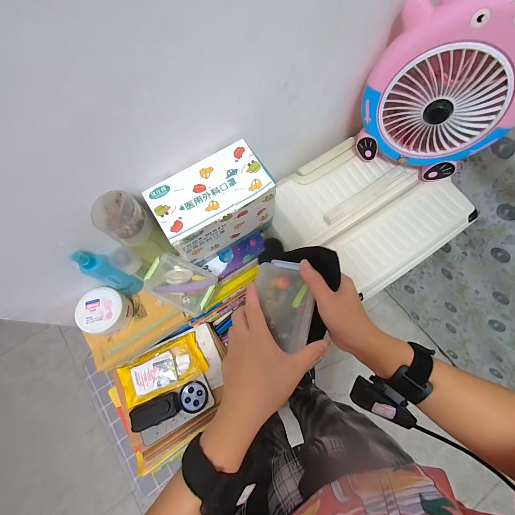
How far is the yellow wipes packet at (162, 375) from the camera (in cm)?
60.4
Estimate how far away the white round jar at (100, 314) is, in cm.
55.5
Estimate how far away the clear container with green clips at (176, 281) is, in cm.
47.5
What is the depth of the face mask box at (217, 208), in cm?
47.1
